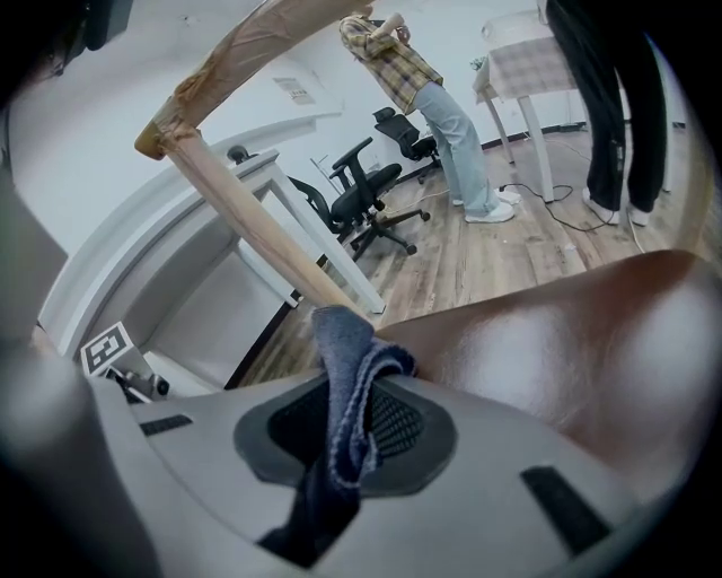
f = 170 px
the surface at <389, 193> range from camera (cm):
231.0
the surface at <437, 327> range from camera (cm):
11.9
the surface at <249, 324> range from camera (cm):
118.0
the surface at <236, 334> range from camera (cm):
110.4
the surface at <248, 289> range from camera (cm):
119.1
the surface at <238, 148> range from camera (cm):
67.6
